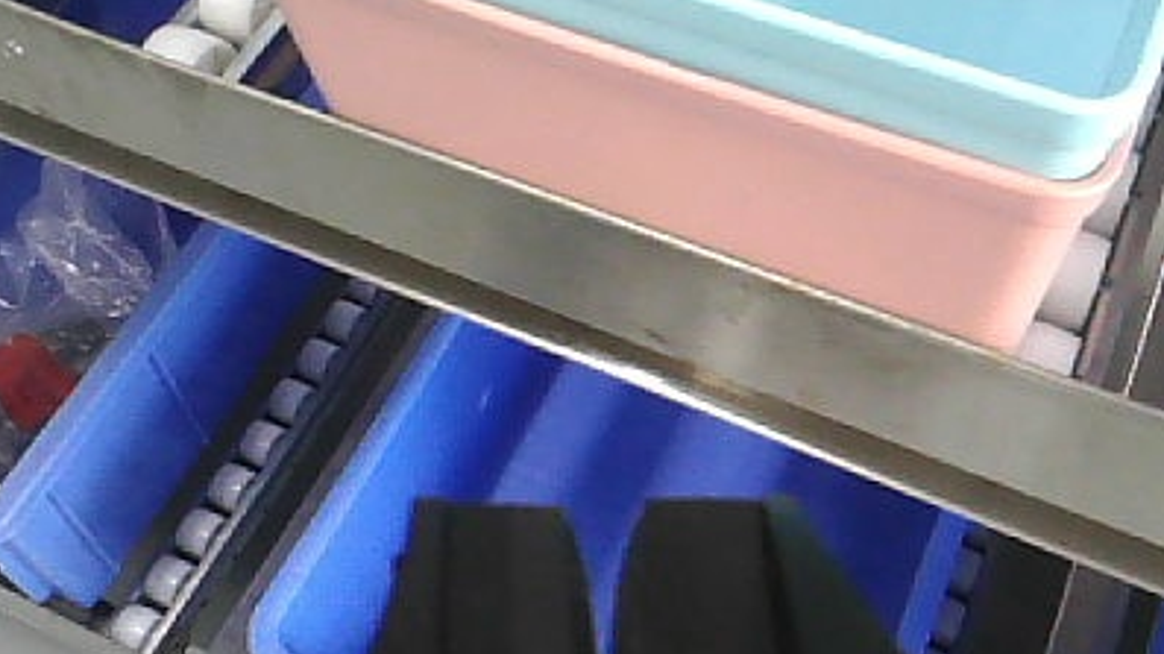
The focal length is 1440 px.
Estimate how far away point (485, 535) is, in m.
0.107
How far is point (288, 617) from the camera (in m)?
0.765
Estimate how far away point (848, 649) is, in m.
0.091
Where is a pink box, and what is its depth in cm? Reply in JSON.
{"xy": [925, 233], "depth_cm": 35.1}
